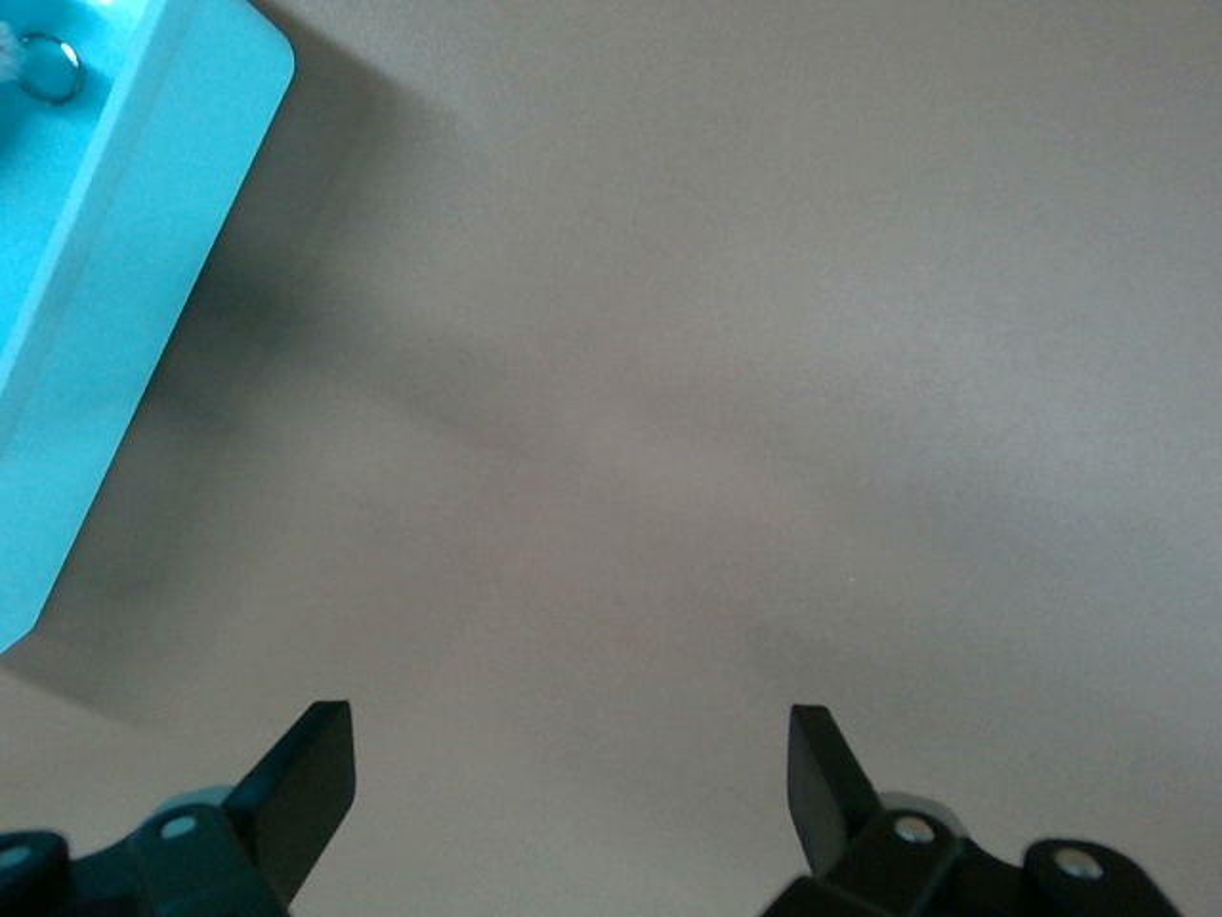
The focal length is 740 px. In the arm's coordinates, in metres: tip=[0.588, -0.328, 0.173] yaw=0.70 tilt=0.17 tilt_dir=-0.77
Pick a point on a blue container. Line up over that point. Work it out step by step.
Blue container: at (121, 176)
Spot straight below the gripper: (587, 505)
Offset right in the image: about -0.130 m
Offset up in the image: about 0.131 m
Image right, in the arm's axes = (cos(yaw), sin(yaw)) = (cos(0.70), sin(0.70)) = (0.765, 0.644)
Image up, in the arm's axes = (-sin(yaw), cos(yaw)) = (-0.644, 0.765)
Move = offset right * image right + offset up * image up = -0.130 * (0.765, 0.644) + 0.131 * (-0.644, 0.765) = (-0.184, 0.016) m
New position = tip + move = (0.588, -0.328) + (-0.184, 0.016) = (0.404, -0.312) m
Distance to move = sqrt((-0.184)^2 + 0.016^2) = 0.185 m
Lined up already (within 0.02 m)? 0.185 >= 0.02, so no
